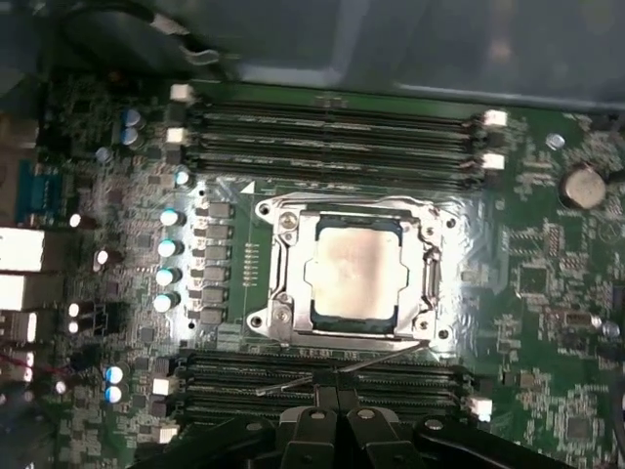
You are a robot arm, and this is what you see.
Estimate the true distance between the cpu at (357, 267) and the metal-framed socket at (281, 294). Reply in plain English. The vector from the cpu at (357, 267) to the metal-framed socket at (281, 294) has a length of 4.0 centimetres.
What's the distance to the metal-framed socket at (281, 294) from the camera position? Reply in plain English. The distance from the camera to the metal-framed socket at (281, 294) is 19.2 centimetres.
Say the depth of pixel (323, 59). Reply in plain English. The distance between the lens and pixel (323, 59) is 17.4 centimetres.
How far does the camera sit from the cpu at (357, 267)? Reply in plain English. The cpu at (357, 267) is at a depth of 18.8 centimetres.
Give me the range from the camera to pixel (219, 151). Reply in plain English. The distance from the camera to pixel (219, 151) is 19.3 centimetres.
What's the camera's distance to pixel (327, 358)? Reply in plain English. In camera coordinates, pixel (327, 358) has a depth of 19.4 centimetres.
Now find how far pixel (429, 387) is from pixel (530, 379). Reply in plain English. Straight-line distance, pixel (530, 379) to pixel (429, 387): 5.3 centimetres.
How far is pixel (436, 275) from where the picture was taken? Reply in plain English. Pixel (436, 275) sits 19.2 centimetres from the camera.
